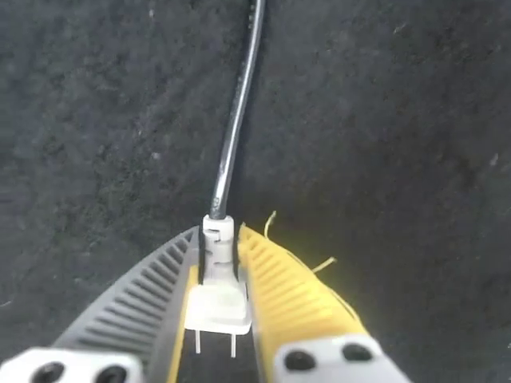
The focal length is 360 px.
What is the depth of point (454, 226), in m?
0.13
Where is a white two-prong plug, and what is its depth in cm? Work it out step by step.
Location: (217, 307)
Opposite edges: (217, 332), (230, 217)
Size in the image = √((230 − 217)² + (332 − 217)²) = 116 px
Physical size ≈ 4.0 cm
Depth = focal length × physical size ÷ size in the image = 360 × 4.0 ÷ 116 = 12.4 cm
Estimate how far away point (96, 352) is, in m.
0.07
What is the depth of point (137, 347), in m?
0.08
